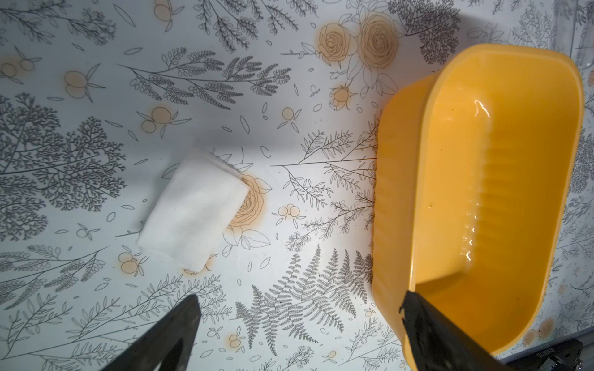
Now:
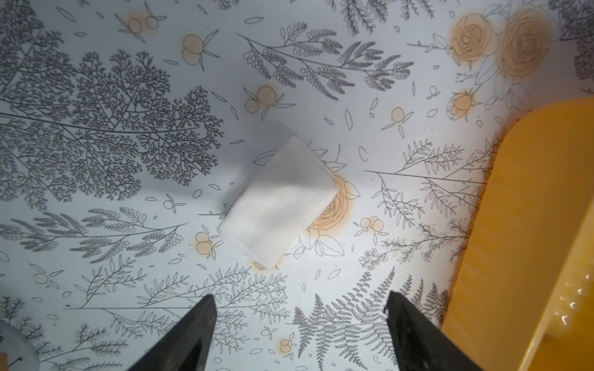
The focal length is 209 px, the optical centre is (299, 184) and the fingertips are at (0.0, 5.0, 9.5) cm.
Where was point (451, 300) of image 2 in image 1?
[373, 263]
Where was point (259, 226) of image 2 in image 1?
[179, 235]
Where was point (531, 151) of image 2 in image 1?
[391, 126]
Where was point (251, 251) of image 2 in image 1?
[176, 259]
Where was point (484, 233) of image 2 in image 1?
[380, 199]
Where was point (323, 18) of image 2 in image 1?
[200, 41]
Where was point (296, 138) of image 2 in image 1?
[198, 148]
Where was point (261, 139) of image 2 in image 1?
[165, 155]
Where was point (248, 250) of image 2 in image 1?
[173, 259]
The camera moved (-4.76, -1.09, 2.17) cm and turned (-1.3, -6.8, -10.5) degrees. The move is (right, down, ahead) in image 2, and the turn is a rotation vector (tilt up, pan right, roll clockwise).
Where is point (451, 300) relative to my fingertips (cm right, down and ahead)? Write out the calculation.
In image 1: (373, 263)
Lens distortion: small
With the camera's turn undone = (373, 263) rotated by (1.3, 6.8, 10.5) degrees = (385, 276)
Parallax in x = 385 − 451 = -66 px
Pixels from centre = 385 − 299 = 86 px
Depth = (focal length × move right − pixels from centre × move ahead) ÷ parallax = (209 × (-4.76) − 86 × 2.17) ÷ (-66) = (-994.84 − 186.62) ÷ (-66) = -1181.46 ÷ (-66) = 17.9 cm
Right of the camera ≈ 13.0 cm
Down from the camera ≈ 9.4 cm
Offset = (right, down, depth) − fingertips = (13.0, 9.4, 17.9) − (0.0, 5.0, 9.5) = (13.0, 4.4, 8.4) cm
Between the fingers? no
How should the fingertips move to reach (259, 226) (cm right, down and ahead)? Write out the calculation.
In image 1: (179, 235)
Lens distortion: small
With the camera's turn undone = (179, 235) rotated by (1.3, 6.8, 10.5) degrees = (204, 208)
Parallax in x = 204 − 259 = -55 px
Pixels from centre = 204 − 299 = -95 px
Depth = (focal length × move right − pixels from centre × move ahead) ÷ parallax = (209 × (-4.76) − (-95) × 2.17) ÷ (-55) = (-994.84 − (-206.15)) ÷ (-55) = -788.69 ÷ (-55) = 14.3 cm
Right of the camera ≈ -2.7 cm
Down from the camera ≈ 2.7 cm
Offset = (right, down, depth) − fingertips = (-2.7, 2.7, 14.3) − (0.0, 5.0, 9.5) = (-2.7, -2.3, 4.8) cm
Between the fingers? no
